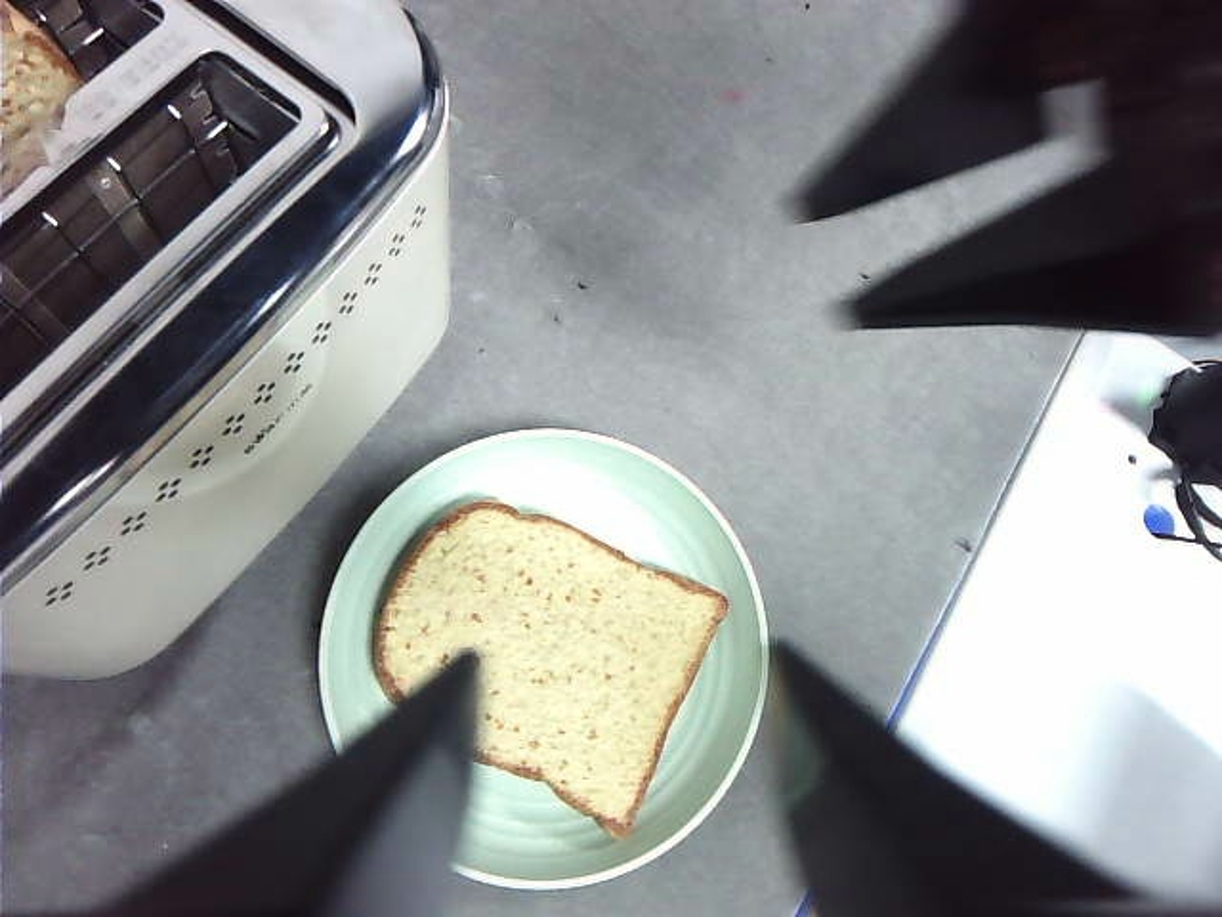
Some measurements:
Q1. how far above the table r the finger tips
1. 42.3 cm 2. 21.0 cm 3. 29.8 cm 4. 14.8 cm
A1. 3

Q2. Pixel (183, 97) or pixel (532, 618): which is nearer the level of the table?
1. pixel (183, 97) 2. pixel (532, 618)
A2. 2

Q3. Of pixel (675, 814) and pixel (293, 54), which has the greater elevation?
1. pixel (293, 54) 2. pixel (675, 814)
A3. 1

